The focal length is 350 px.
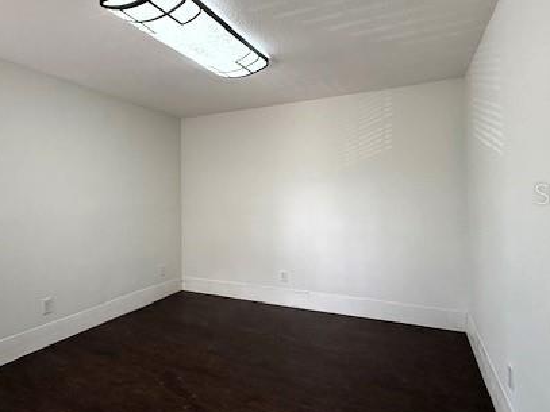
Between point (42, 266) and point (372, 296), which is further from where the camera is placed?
point (372, 296)

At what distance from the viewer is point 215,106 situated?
417 cm

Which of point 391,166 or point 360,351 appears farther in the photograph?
point 391,166

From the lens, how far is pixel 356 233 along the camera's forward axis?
158 inches

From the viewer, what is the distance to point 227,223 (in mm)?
4609

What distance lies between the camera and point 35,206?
2.82m

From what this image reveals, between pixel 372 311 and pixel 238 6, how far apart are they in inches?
128

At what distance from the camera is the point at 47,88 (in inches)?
113

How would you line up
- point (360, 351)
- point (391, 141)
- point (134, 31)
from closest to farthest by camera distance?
1. point (134, 31)
2. point (360, 351)
3. point (391, 141)

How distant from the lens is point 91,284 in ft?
11.1

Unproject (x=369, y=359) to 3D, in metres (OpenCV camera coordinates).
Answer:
(0.74, 1.25, 3.02)

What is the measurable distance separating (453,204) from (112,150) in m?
3.57

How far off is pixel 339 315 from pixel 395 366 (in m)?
1.12

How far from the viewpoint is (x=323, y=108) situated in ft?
13.4

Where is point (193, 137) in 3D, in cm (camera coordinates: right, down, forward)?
(-117, -97, 471)

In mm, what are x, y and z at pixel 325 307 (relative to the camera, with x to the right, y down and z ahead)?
(529, 1149, 4127)

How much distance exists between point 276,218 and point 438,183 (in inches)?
70.0

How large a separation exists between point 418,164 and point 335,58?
152 cm

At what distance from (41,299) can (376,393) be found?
282cm

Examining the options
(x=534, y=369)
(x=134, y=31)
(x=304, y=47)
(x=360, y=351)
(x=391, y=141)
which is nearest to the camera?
(x=534, y=369)

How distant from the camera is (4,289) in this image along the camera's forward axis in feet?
8.48

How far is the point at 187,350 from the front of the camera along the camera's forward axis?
3.01 m

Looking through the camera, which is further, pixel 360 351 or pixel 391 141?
pixel 391 141
